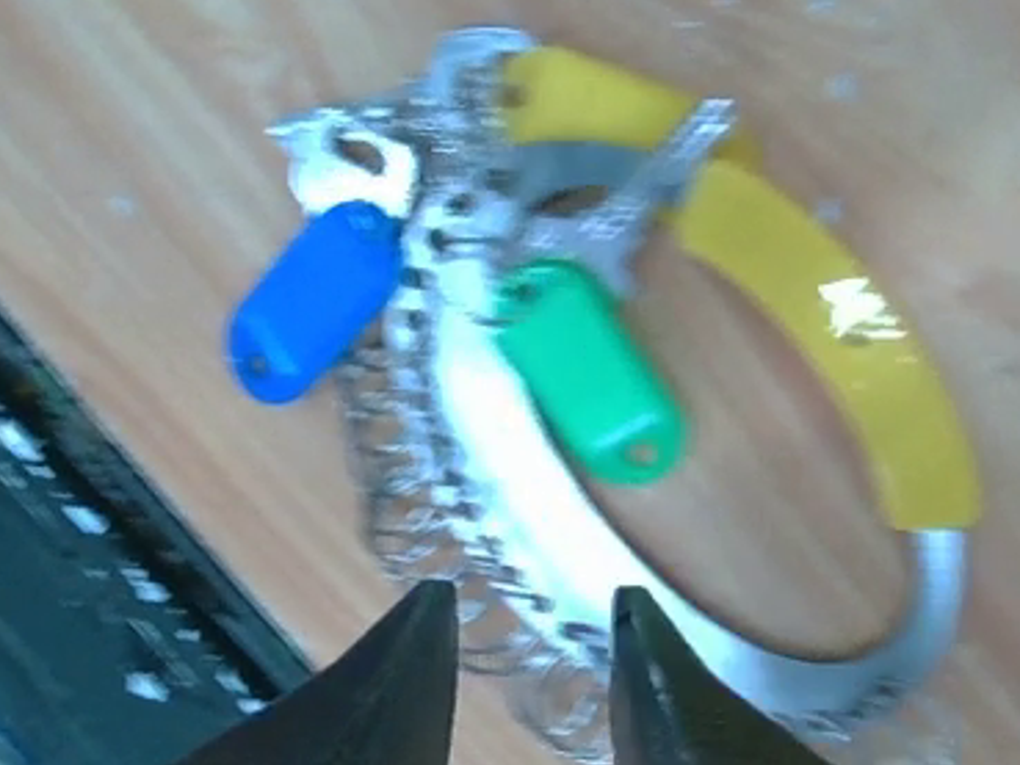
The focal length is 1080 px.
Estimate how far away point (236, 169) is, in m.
0.210
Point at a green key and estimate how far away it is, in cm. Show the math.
Pixel: (601, 396)
Edges: (520, 268), (652, 478)
Span in the image = sqrt((652 - 520)^2 + (478 - 268)^2) = 248 px
Physical span ≈ 4.8 cm
Depth = focal length * physical span / span in the image = 1080 * 4.8 / 248 = 20.9 cm
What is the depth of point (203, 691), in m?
0.250
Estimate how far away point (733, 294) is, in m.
0.200
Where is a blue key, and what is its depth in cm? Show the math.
Pixel: (324, 291)
Edges: (274, 264), (354, 336)
Span in the image = sqrt((354 - 274)^2 + (336 - 264)^2) = 108 px
Physical span ≈ 2.1 cm
Depth = focal length * physical span / span in the image = 1080 * 2.1 / 108 = 21.0 cm
